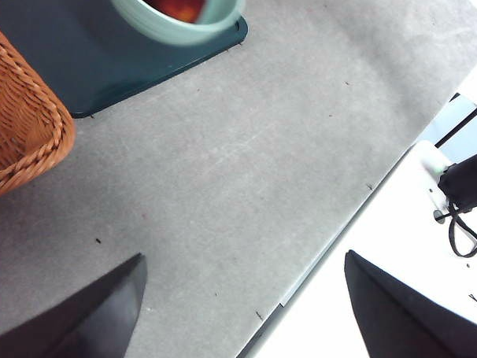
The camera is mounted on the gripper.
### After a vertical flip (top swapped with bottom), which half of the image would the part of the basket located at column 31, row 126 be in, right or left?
Left

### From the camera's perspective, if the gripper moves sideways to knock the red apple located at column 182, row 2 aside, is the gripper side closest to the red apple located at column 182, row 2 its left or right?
Left

